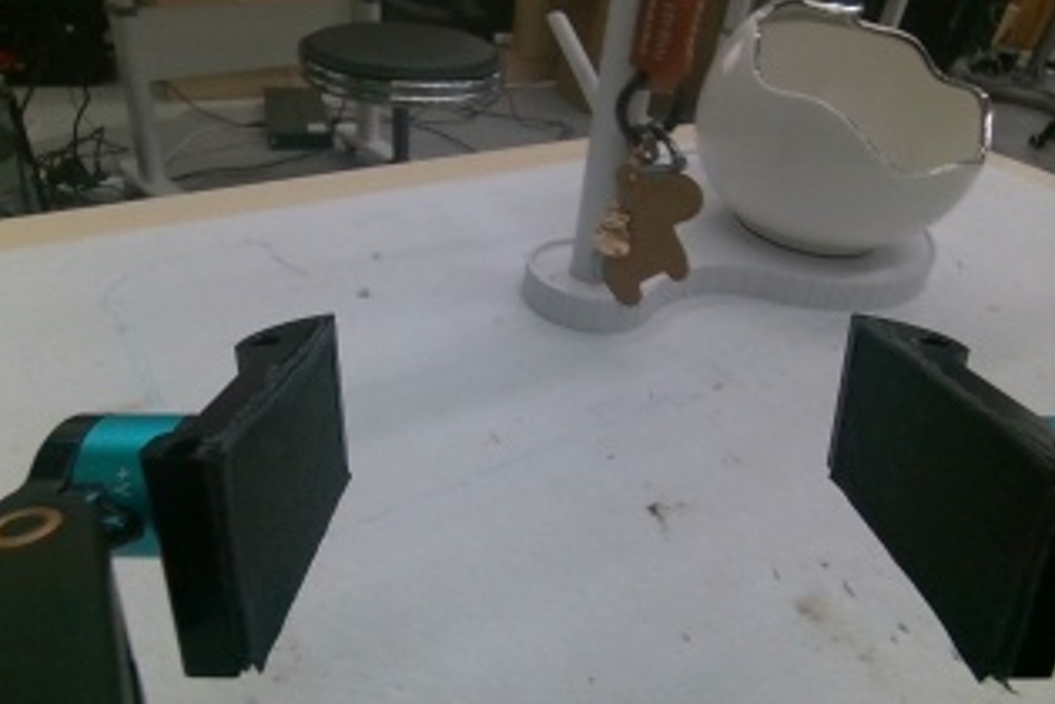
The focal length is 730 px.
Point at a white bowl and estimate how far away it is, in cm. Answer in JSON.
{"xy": [842, 135], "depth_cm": 29.6}
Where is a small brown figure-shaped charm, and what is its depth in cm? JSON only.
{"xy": [658, 196], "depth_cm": 26.7}
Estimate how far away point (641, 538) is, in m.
0.212
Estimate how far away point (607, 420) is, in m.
0.255
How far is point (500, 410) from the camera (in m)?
0.252
